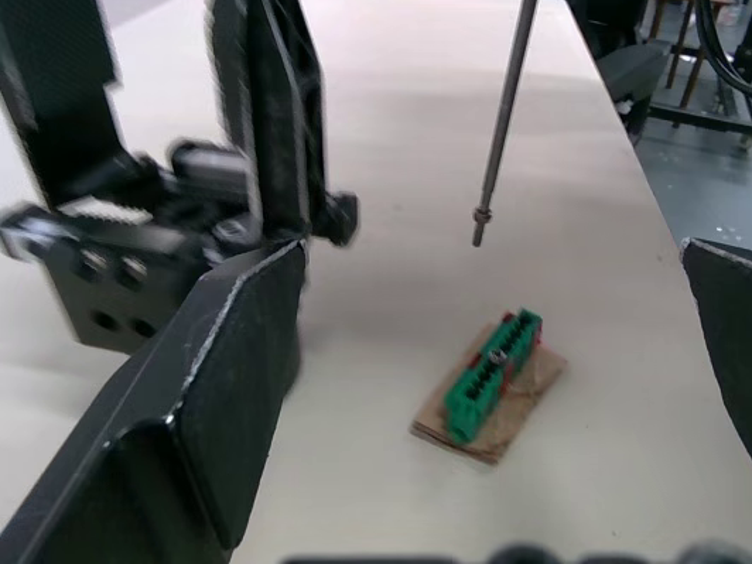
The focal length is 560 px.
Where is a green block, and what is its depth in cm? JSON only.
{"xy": [506, 351], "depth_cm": 17.7}
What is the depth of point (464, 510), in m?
0.147
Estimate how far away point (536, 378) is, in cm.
18.1
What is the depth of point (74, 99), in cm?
13.0
